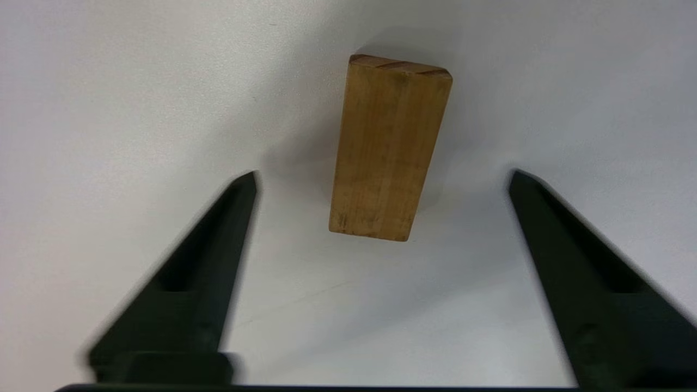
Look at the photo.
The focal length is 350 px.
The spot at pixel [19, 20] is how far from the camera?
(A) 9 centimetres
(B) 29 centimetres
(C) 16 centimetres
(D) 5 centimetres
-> C
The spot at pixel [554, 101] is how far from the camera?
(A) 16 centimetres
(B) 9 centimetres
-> A
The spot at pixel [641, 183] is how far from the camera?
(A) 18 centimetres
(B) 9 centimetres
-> A
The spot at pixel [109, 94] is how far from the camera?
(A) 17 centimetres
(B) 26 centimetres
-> A
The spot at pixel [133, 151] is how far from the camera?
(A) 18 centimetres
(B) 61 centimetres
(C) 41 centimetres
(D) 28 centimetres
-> A
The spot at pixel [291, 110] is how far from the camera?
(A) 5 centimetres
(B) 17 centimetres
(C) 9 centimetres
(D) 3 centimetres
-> B
